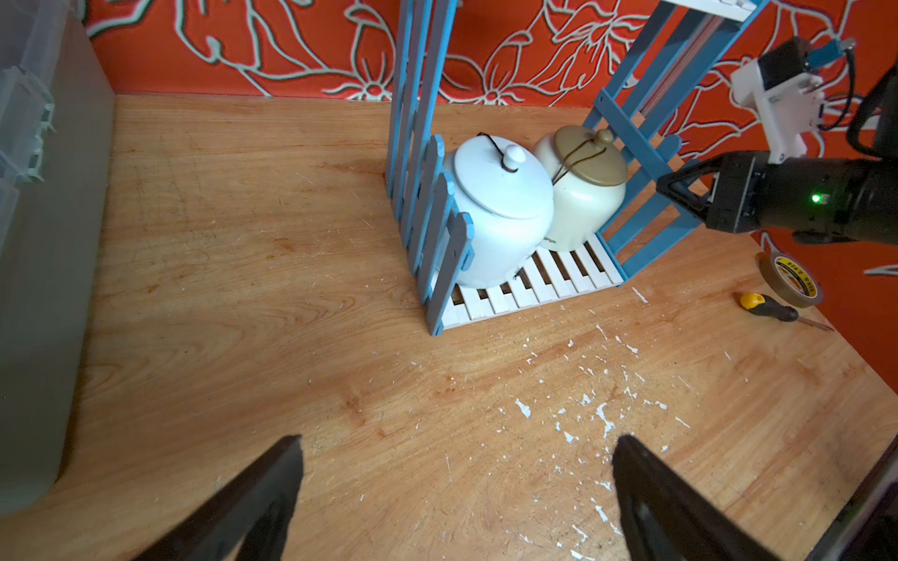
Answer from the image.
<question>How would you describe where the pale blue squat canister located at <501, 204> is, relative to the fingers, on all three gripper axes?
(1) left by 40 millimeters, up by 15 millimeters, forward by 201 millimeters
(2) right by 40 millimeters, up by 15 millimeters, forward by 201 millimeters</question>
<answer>(2) right by 40 millimeters, up by 15 millimeters, forward by 201 millimeters</answer>
